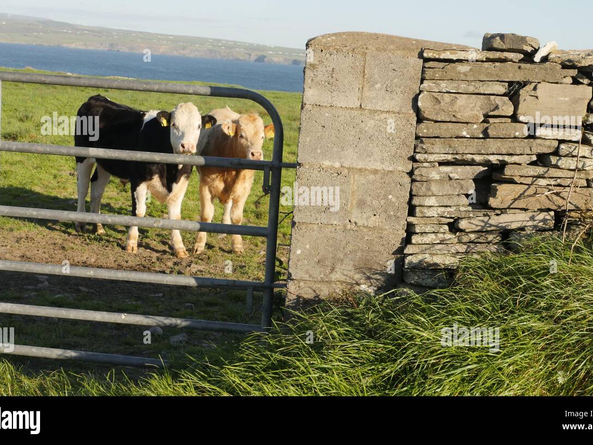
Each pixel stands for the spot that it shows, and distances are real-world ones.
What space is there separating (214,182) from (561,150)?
501cm

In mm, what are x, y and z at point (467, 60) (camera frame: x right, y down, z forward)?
(1014, -956, 3570)

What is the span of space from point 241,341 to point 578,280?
1999 mm

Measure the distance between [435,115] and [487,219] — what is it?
0.73 meters

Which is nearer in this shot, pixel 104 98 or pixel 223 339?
pixel 223 339

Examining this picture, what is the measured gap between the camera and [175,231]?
7.40 m

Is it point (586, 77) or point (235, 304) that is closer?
point (586, 77)

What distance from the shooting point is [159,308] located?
18.2 feet

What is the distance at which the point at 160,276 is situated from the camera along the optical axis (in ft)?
12.3

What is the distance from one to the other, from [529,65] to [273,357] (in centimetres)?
226

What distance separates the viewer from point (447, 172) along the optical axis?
3689 millimetres

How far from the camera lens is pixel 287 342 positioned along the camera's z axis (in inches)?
132

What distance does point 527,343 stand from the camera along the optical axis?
9.75ft

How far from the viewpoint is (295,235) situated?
12.4 feet

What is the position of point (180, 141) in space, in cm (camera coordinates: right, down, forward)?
(-138, -96, 727)

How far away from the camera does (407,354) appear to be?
300cm

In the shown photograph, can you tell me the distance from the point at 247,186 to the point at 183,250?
4.20 feet

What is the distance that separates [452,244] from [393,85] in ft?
3.39

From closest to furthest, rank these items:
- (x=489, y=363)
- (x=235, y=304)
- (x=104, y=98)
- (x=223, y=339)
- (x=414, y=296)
(x=489, y=363) < (x=414, y=296) < (x=223, y=339) < (x=235, y=304) < (x=104, y=98)

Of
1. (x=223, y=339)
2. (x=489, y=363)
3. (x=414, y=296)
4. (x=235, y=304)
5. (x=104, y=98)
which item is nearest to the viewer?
(x=489, y=363)

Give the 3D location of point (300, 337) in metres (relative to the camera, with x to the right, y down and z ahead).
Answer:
(0.02, 0.65, 3.40)

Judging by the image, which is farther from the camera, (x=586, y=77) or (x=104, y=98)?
(x=104, y=98)

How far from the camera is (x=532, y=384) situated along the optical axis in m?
2.87
